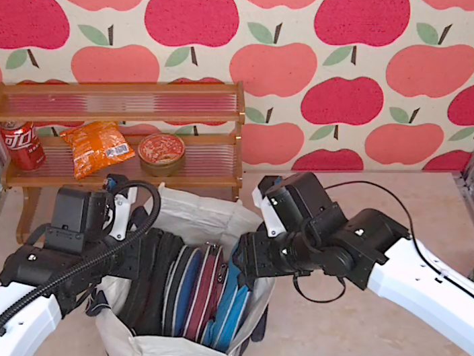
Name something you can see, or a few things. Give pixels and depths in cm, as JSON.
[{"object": "round gold red tin", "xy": [159, 154], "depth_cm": 100.5}, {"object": "red soda can", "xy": [22, 144], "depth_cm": 96.3}, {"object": "orange snack bag", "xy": [96, 146], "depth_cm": 101.2}]
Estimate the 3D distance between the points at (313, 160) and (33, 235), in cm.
82.1
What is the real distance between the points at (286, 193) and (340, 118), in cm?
62.2
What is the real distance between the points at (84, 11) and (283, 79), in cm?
43.6
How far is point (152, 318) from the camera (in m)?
0.78
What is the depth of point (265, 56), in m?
1.03
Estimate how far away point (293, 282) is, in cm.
69.1
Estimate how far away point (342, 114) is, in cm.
114.7
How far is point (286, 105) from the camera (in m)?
1.13
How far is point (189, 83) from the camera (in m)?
1.09
